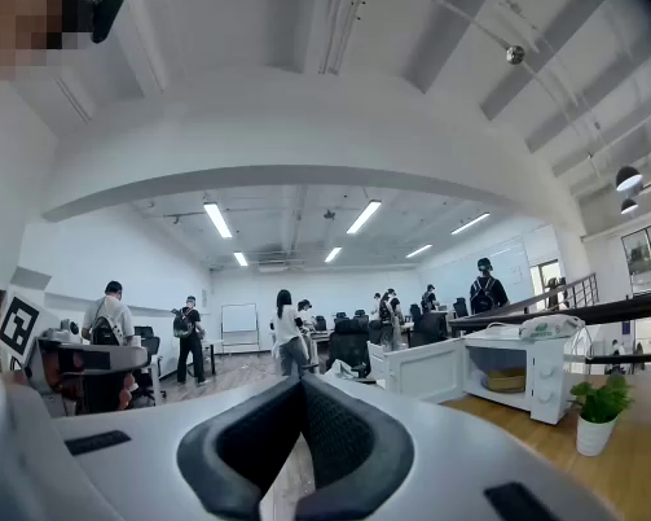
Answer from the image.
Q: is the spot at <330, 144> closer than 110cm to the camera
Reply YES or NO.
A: NO
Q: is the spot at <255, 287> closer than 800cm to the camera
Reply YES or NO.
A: YES
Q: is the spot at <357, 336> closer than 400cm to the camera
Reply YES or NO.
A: YES
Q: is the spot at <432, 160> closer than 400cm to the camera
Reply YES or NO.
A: YES
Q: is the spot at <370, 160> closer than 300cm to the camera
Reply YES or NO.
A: YES
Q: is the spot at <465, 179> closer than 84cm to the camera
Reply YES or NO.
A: NO
